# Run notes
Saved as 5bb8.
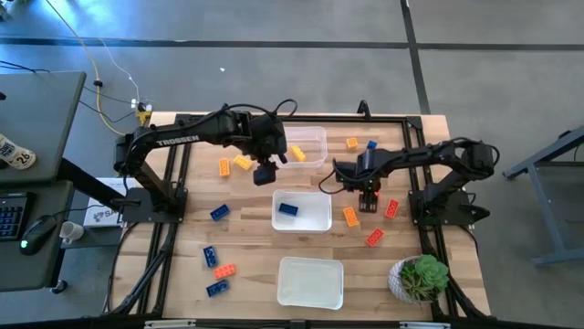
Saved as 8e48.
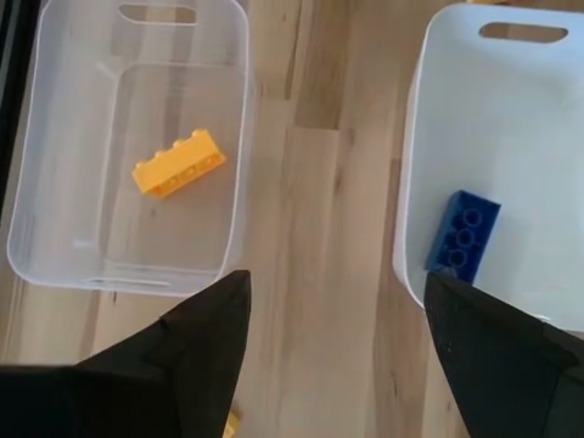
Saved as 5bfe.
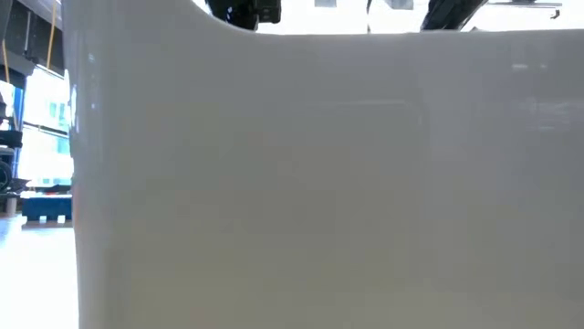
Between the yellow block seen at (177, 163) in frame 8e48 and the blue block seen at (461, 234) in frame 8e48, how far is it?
~8.6 inches

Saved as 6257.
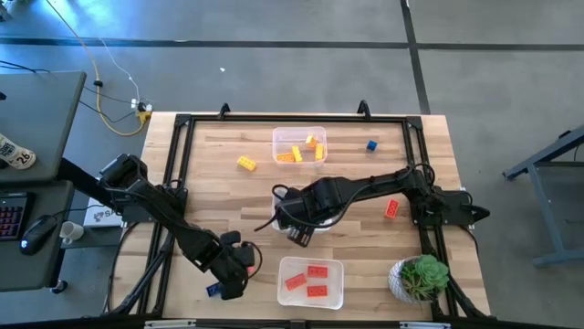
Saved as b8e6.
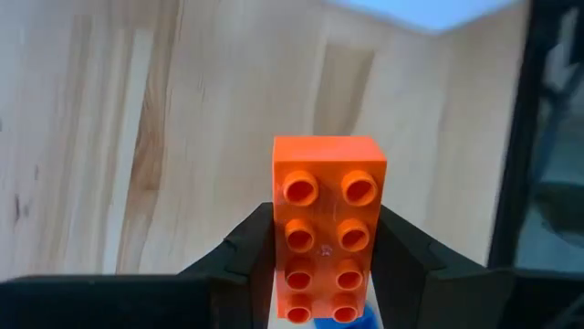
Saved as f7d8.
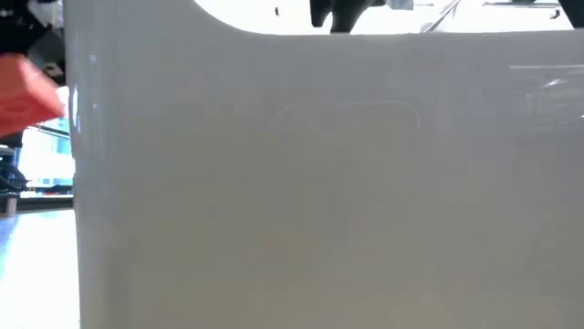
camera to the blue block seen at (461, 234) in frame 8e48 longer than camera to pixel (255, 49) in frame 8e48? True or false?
False

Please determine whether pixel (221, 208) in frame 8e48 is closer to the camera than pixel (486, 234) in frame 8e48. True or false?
False

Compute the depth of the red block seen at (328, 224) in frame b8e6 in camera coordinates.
Depth: 3.3 inches.

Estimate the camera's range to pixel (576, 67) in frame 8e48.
Estimated at 10.9 inches.

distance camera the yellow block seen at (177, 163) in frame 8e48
The camera is 11.7 inches from the yellow block seen at (177, 163) in frame 8e48.

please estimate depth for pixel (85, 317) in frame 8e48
About 12.8 inches from the camera.

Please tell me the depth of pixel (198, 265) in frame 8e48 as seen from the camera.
Roughly 12.7 inches.

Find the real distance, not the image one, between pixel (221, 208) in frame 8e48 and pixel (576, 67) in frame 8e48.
They're about 11.4 inches apart.

